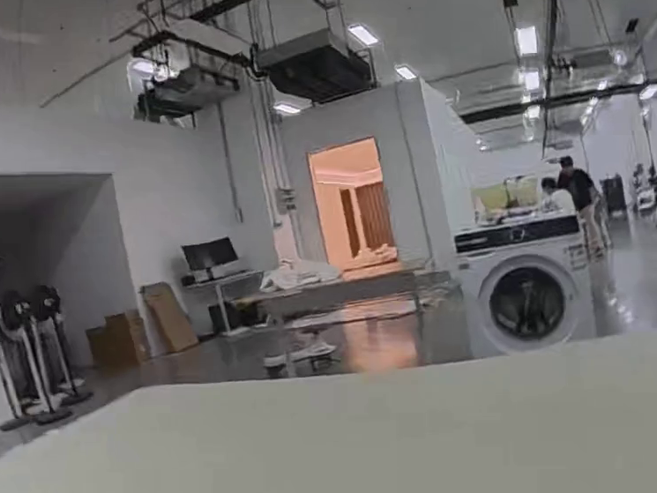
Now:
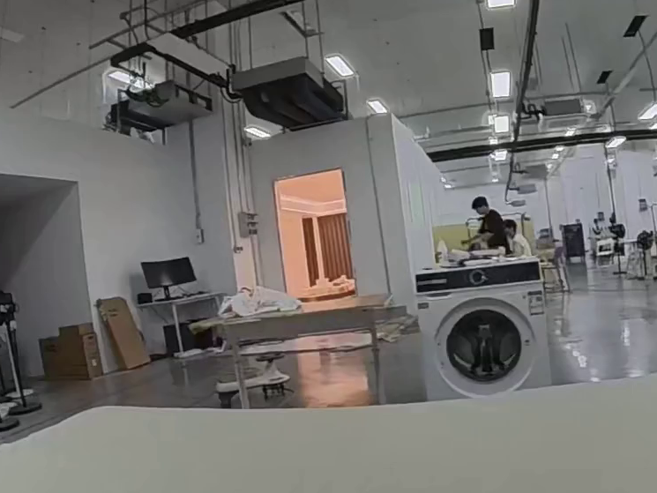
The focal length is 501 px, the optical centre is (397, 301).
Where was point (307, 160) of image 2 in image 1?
[339, 131]
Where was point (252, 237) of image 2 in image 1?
[291, 212]
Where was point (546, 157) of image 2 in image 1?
[580, 111]
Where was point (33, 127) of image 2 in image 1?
[61, 124]
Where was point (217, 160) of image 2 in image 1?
[249, 139]
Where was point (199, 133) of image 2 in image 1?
[229, 114]
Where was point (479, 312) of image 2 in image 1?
[520, 270]
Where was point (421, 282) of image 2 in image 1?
[461, 243]
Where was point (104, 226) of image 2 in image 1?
[142, 214]
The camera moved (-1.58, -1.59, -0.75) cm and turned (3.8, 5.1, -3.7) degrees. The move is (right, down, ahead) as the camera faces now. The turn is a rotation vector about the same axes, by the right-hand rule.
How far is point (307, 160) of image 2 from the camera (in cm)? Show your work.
Same point in image 1: (339, 131)
Lens distortion: small
With the camera's turn undone = (339, 131) rotated by (-3.8, -5.1, 3.7) degrees = (305, 161)
Shift in x = 305 - 307 = -2 px, too small to triangulate
Depth by eye: about 747.9 cm
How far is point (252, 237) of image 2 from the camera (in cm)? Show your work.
Same point in image 1: (291, 212)
Lens distortion: small
With the camera's turn undone = (291, 212) rotated by (-3.8, -5.1, 3.7) degrees = (250, 236)
Shift in x = 250 - 252 = -2 px, too small to triangulate
Depth by eye: about 753.8 cm
